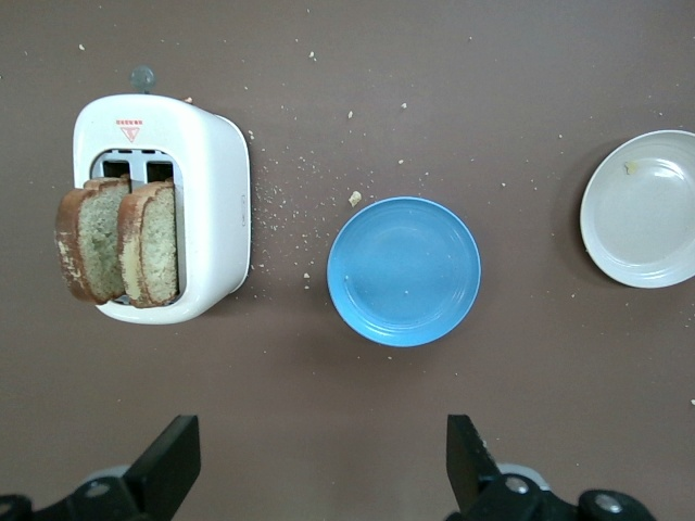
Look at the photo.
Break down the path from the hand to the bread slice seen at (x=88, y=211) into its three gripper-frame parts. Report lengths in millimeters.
left by 206; up by 90; forward by 187

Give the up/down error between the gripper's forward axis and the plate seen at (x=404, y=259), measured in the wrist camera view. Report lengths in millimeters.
up by 34

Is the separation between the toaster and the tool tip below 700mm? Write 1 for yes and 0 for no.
1

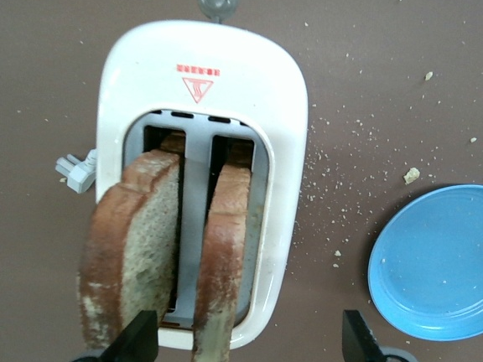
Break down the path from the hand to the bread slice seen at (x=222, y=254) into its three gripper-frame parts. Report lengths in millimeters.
left by 10; up by 39; back by 23

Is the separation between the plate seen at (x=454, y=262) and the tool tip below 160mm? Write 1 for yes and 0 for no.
0

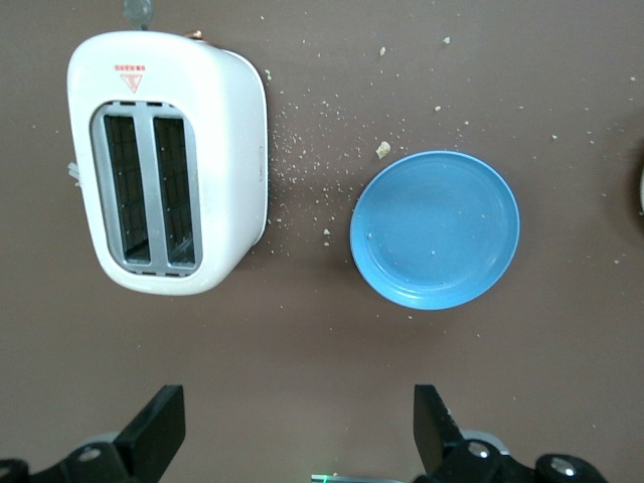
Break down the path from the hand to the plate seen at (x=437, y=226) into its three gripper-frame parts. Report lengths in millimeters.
right by 146; up by 58; forward by 318

